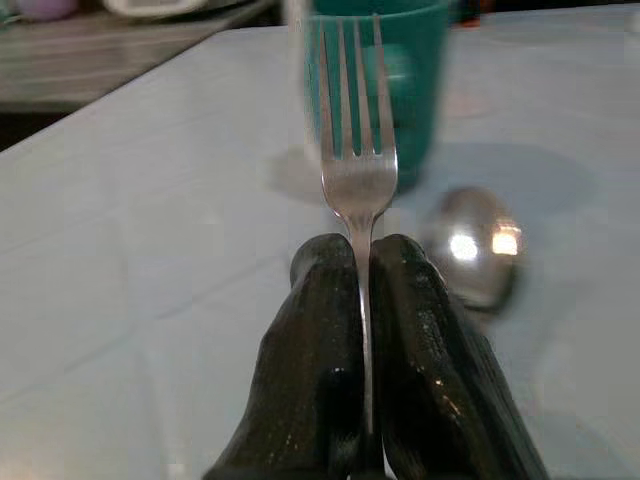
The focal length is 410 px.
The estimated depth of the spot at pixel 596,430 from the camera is 12.2cm.
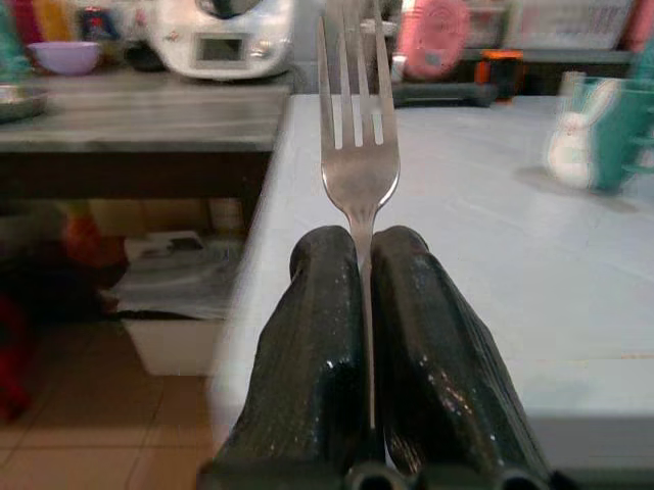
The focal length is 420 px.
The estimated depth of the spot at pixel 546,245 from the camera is 28.9cm.
